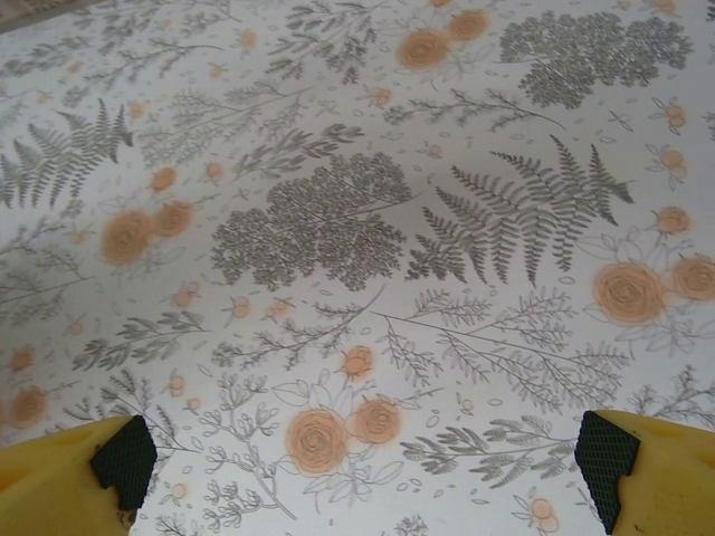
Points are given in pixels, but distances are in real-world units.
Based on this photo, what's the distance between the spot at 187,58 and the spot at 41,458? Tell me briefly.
Estimated: 40.4 centimetres.
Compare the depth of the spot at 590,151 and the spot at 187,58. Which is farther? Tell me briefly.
The spot at 187,58.
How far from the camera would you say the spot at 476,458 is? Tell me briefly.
Maybe 25.8 centimetres.
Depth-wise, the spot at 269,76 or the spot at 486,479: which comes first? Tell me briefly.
The spot at 486,479, it seems.
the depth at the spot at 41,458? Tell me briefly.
Close to 7.1 centimetres.
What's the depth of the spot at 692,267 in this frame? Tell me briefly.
The depth is 26.8 centimetres.
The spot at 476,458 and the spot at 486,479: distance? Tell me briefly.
They're about 1.3 centimetres apart.
